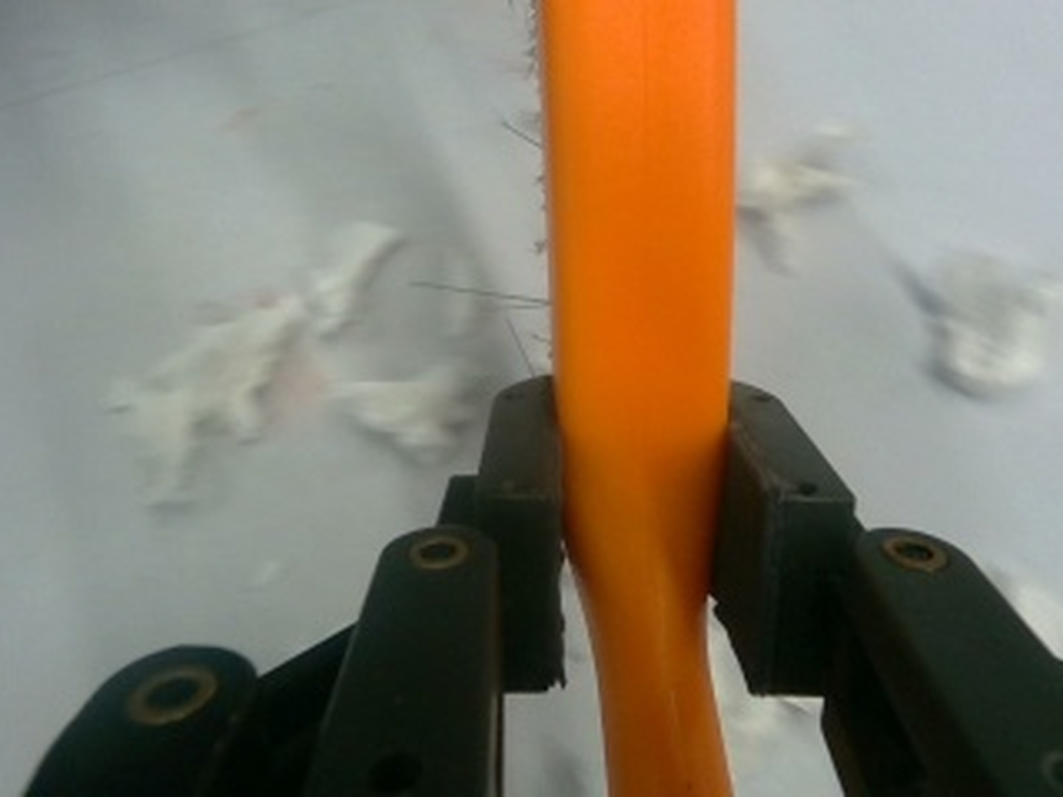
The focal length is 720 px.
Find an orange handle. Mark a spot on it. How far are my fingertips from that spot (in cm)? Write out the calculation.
Where the fingertips would meet: pixel (624, 440), depth ≈ 11.2 cm
Orange handle: pixel (639, 54), depth ≈ 7.7 cm
Forward = object depth - fingertip depth = 7.7 - 11.2 = -3.5 cm
Right of the fingertips ≈ -0.1 cm
Down from the fingertips ≈ -4.3 cm
Total distance = √(forward² + right² + down²) = √((-3.5)² + (-0.1)² + (-4.3)²) = 5.5 cm
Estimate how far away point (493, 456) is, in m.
0.084
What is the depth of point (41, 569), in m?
0.197
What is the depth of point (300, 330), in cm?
22.5
